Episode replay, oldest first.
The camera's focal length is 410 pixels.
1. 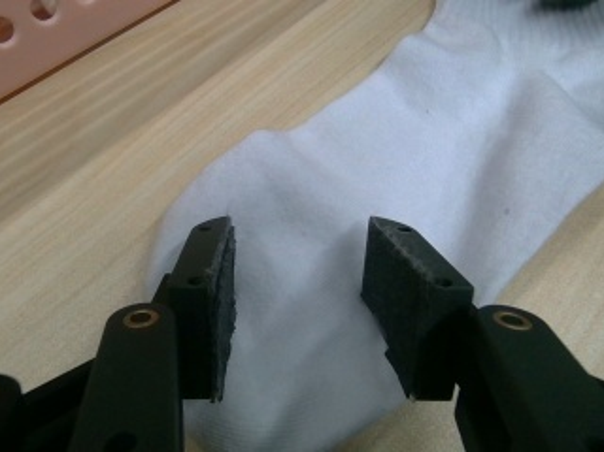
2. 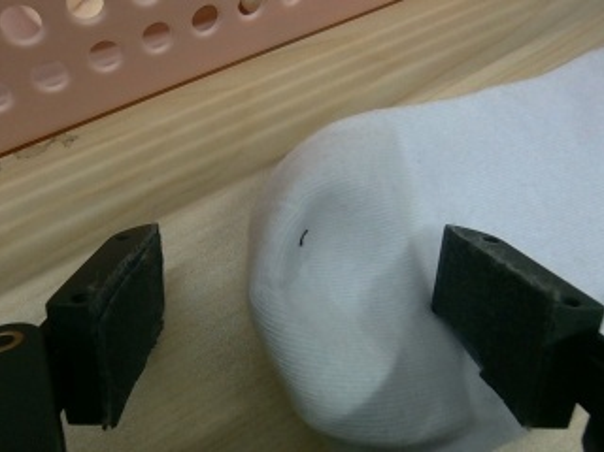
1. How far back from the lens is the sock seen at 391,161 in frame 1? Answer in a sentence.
The photo places the sock seen at 391,161 in frame 1 at a depth of 12.2 centimetres.
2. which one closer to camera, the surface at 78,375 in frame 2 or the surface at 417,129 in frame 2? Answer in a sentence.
Measured from the camera, the closer of the surface at 78,375 in frame 2 and the surface at 417,129 in frame 2 is the surface at 78,375 in frame 2.
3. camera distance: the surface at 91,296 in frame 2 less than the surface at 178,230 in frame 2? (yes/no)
yes
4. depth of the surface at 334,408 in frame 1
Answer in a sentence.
The range from the camera to the surface at 334,408 in frame 1 is 8.6 centimetres.
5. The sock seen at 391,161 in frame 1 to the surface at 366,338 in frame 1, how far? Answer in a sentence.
A string stretched from the sock seen at 391,161 in frame 1 to the surface at 366,338 in frame 1 would measure 5.4 centimetres.
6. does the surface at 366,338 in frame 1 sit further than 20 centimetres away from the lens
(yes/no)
no
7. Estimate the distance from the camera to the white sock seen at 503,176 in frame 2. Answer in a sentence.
The white sock seen at 503,176 in frame 2 lies at roughly 11.8 centimetres from the camera.
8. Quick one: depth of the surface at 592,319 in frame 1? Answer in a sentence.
Measured from the camera, the surface at 592,319 in frame 1 is 11.9 centimetres away.
